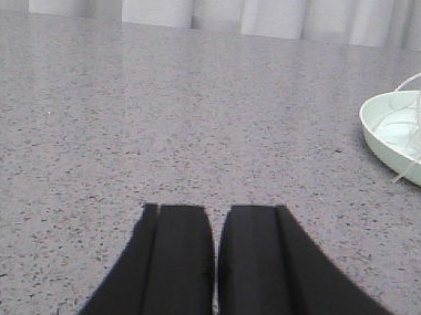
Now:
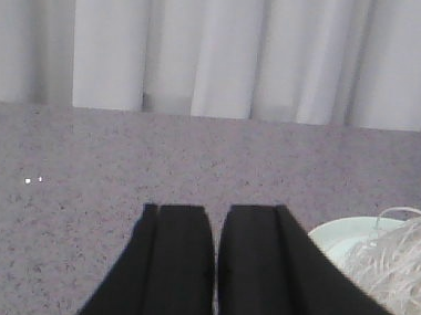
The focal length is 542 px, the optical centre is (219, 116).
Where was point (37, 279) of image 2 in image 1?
[92, 120]
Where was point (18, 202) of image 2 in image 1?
[71, 74]
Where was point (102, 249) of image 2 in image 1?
[157, 106]
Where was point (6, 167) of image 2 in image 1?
[58, 54]
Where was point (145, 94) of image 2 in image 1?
[194, 16]
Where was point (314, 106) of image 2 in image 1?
[368, 26]
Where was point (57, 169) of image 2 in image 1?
[108, 58]
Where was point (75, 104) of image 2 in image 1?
[124, 22]
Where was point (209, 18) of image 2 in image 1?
out of view
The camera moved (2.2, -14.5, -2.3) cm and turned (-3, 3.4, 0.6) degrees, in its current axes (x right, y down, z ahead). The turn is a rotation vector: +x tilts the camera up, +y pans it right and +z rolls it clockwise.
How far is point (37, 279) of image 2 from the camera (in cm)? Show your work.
Same point in image 1: (92, 120)
Lens distortion: small
With the camera's turn undone = (92, 120) rotated by (3, -3.4, -0.6) degrees = (57, 93)
Shift in y = 93 - 279 = -186 px
Pixels from centre = 93 - 116 = -23 px
Depth = (focal length × move down - pixels from centre × move ahead) / shift = (542 × (-14.5) - (-23) × (-2.3)) / (-186) = (-7859 - 52.9) / (-186) = -7911.9 / (-186) = 42.5 cm
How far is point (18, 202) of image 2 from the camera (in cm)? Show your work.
Same point in image 1: (71, 74)
Lens distortion: small
With the camera's turn undone = (71, 74) rotated by (3, -3.4, -0.6) degrees = (34, 46)
Shift in y = 46 - 202 = -156 px
Pixels from centre = 46 - 116 = -70 px
Depth = (focal length × move down - pixels from centre × move ahead) / shift = (542 × (-14.5) - (-70) × (-2.3)) / (-156) = (-7859 - 161) / (-156) = -8020 / (-156) = 51.4 cm
